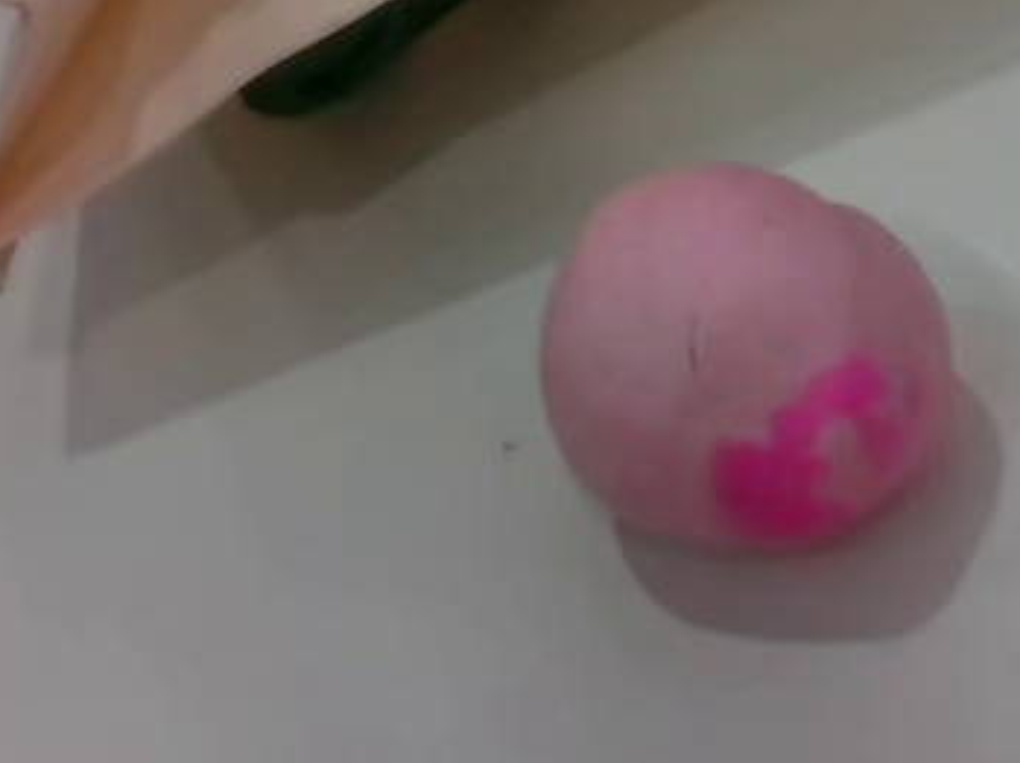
What width must the gripper clear to close on the pink ball?
64 mm
Please report the distance between the lens and the pink ball.
261 mm
